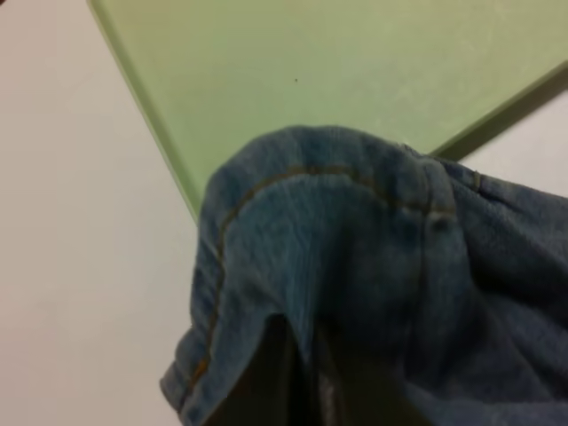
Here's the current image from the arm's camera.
How far from the camera would you say the spot at pixel (127, 167) is?
A. 18.4 centimeters
B. 29.8 centimeters
B
The spot at pixel (126, 161) is how far from the camera?
A. 8.5 centimeters
B. 29.9 centimeters
C. 15.9 centimeters
D. 4.5 centimeters
B
What distance separates the spot at pixel (7, 311) from the camera?
A. 19.0 centimeters
B. 31.2 centimeters
B
How long would a straight line from the spot at pixel (137, 242) to the spot at pixel (7, 311) be?
A. 4.3 centimeters
B. 20.0 centimeters
C. 43.1 centimeters
D. 9.3 centimeters
D
what depth is the spot at pixel (114, 293) at
A. 7.3 centimeters
B. 14.5 centimeters
C. 3.7 centimeters
D. 28.7 centimeters
D
What's the camera depth reading for the spot at pixel (149, 261)?
A. 28.2 centimeters
B. 115.3 centimeters
C. 72.1 centimeters
D. 45.1 centimeters
A
The spot at pixel (53, 27) is how far from the camera?
A. 68.5 centimeters
B. 16.8 centimeters
C. 138.6 centimeters
D. 33.9 centimeters
D
